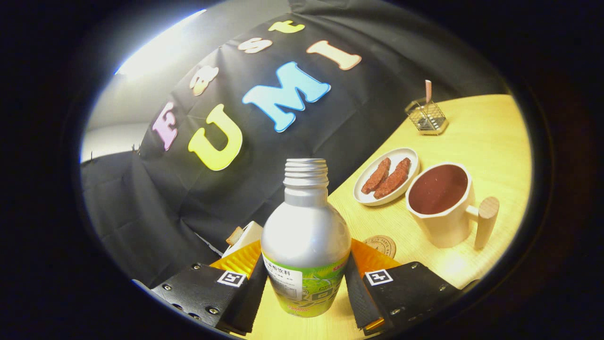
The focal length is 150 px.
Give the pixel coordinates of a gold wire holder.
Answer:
[428,117]

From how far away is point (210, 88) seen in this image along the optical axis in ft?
1.832

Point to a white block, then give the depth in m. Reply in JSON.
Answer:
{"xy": [246, 236], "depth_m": 0.382}

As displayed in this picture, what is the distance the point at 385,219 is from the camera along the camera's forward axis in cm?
24.1

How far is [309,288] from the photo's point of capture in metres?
0.082

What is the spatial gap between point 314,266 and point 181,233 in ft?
3.143

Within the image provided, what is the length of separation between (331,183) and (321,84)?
0.499 meters

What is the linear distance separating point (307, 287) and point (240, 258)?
0.054m

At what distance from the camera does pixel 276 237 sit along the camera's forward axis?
8.9cm

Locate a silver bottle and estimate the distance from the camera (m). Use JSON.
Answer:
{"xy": [306, 236], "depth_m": 0.084}

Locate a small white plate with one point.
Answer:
[388, 175]

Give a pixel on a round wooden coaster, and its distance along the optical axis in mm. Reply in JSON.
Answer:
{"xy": [381, 246], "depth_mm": 193}

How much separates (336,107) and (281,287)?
0.663m

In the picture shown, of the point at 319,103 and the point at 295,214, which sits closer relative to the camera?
the point at 295,214

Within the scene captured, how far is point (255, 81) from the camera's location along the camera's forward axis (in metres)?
0.554

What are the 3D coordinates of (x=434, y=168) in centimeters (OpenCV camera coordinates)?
(13.8, -1.0, 12.5)

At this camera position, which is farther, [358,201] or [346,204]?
[346,204]

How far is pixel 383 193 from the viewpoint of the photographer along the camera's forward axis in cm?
30.0

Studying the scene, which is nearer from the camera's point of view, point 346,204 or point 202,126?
point 346,204

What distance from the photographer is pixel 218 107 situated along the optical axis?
57.4cm

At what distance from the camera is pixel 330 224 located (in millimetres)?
92

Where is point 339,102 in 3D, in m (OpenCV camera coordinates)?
(0.137, -0.355, 0.571)

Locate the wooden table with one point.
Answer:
(486, 137)
